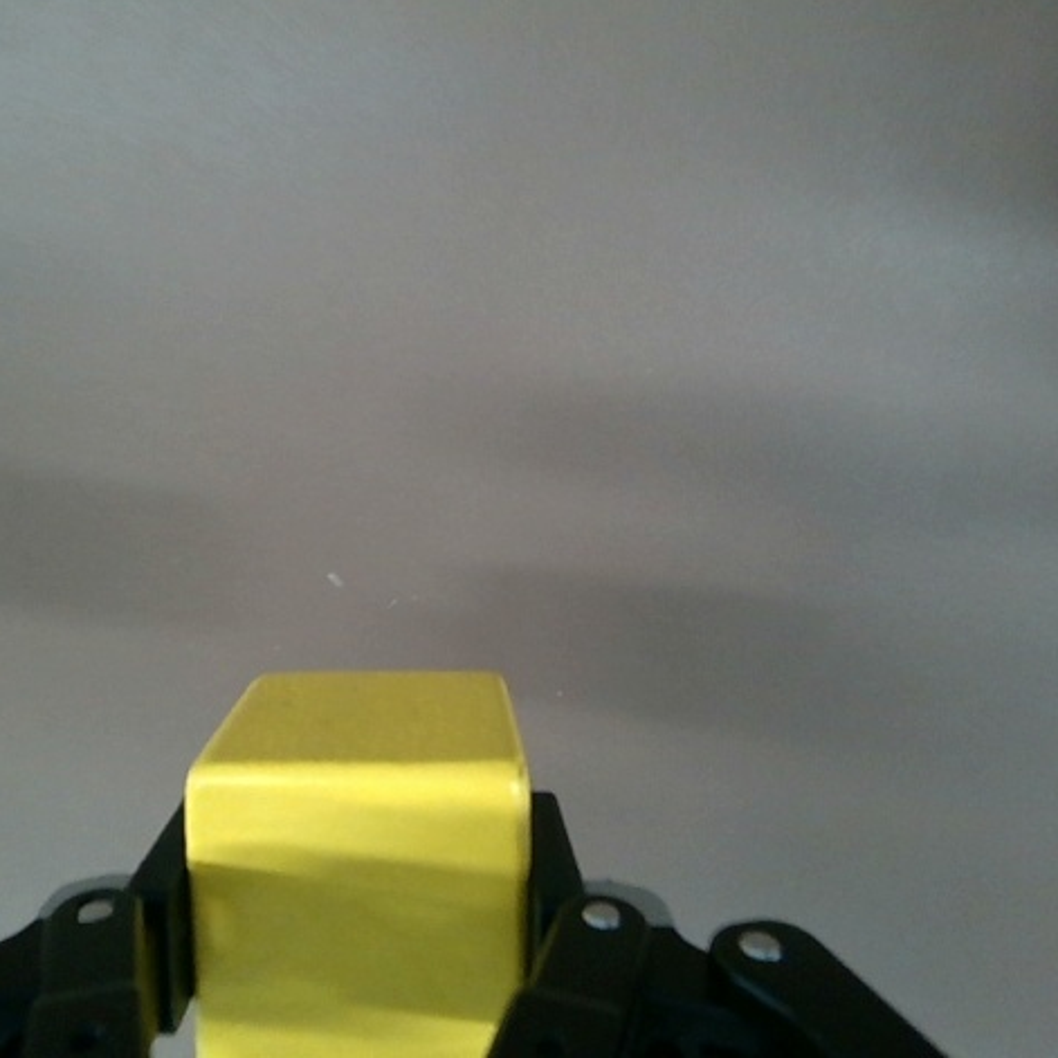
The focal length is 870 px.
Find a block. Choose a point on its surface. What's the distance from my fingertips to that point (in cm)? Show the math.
Where the fingertips would meet: at (377, 838), depth: about 16.4 cm
Block: at (356, 800), depth: about 12.8 cm
Ahead = object depth - fingertip depth = 12.8 - 16.4 = -3.6 cm
Right of the fingertips: about -0.1 cm
Down from the fingertips: about -1.9 cm
Total distance = sqrt(ahead^2 + right^2 + down^2) = sqrt((-3.6)^2 + (-0.1)^2 + (-1.9)^2) = 4.1 cm
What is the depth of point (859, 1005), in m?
0.096
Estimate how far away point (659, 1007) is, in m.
0.101
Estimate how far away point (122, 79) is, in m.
0.279
